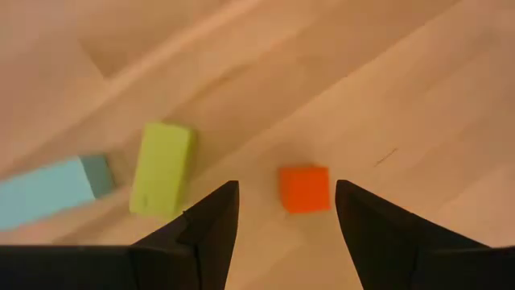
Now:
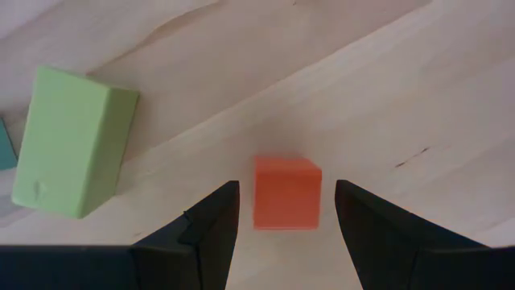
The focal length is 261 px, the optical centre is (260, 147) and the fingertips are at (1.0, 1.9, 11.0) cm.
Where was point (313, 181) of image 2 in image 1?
[322, 178]
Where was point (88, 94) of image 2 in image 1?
[177, 136]
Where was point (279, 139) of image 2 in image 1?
[294, 152]
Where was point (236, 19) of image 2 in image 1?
[260, 75]
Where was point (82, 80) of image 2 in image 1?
[173, 127]
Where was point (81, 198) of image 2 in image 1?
[174, 206]
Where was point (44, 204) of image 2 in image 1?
[150, 211]
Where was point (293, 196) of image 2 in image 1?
[312, 188]
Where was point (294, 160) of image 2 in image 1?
[307, 166]
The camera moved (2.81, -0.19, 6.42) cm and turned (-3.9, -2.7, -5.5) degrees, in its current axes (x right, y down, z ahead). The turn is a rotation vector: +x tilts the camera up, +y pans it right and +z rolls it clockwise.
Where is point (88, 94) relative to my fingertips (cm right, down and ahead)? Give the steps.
Match in image 1: (177, 136)
Lens distortion: small
Corrected for the turn = (177, 136) rotated by (3.9, 2.7, 5.5) degrees = (192, 111)
Parallax in x = 192 - 88 = 104 px
Pixels from centre = 192 - 260 = -68 px
Depth = (focal length · move right - pixels from centre · move ahead) / parallax = (261 · 2.81 - (-68) · 6.42) / 104 = (733.41 - (-436.56)) / 104 = 1169.97 / 104 = 11.2 cm
Right of the camera = (x - centre x) · depth / focal length = (88 - 260) · 11.2 / 261 = -7.4 cm
Down from the camera = (y - centre y) · depth / focal length = (94 - 147) · 11.2 / 261 = -2.3 cm
Offset = (right, down, depth) - fingertips = (-7.4, -2.3, 11.2) - (1.0, 1.9, 11.0) = (-8.4, -4.2, 0.2) cm
Is that point where the fingertips would close? no
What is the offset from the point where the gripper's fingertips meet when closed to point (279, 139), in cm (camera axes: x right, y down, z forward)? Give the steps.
Match in image 1: (294, 152)
Lens distortion: small
Corrected for the turn = (294, 152) rotated by (3.9, 2.7, 5.5) degrees = (307, 138)
Parallax in x = 307 - 279 = 28 px
Pixels from centre = 307 - 260 = 47 px
Depth = (focal length · move right - pixels from centre · move ahead) / parallax = (261 · 2.81 - 47 · 6.42) / 28 = (733.41 - 301.74) / 28 = 431.67 / 28 = 15.4 cm
Right of the camera = (x - centre x) · depth / focal length = (279 - 260) · 15.4 / 261 = 1.1 cm
Down from the camera = (y - centre y) · depth / focal length = (139 - 147) · 15.4 / 261 = -0.5 cm
Offset = (right, down, depth) - fingertips = (1.1, -0.5, 15.4) - (1.0, 1.9, 11.0) = (0.1, -2.4, 4.4) cm
Is that point where the fingertips would close? no
